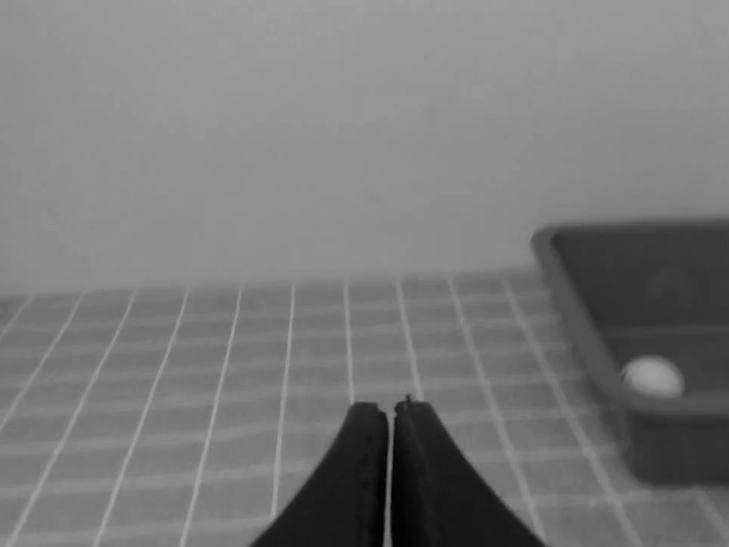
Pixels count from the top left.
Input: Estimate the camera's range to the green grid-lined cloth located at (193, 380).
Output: about 50.7 cm
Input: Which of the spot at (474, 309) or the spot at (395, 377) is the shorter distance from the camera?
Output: the spot at (395, 377)
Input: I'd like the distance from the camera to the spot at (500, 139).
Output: about 57.4 cm
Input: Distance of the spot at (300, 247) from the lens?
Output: about 62.1 cm
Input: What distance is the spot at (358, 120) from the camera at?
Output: about 56.2 cm
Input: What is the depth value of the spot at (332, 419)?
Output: about 45.6 cm
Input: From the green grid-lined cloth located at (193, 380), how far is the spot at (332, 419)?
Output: about 11.8 cm
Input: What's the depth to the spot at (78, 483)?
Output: about 41.5 cm
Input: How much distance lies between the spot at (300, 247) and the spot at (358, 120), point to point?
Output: about 12.9 cm
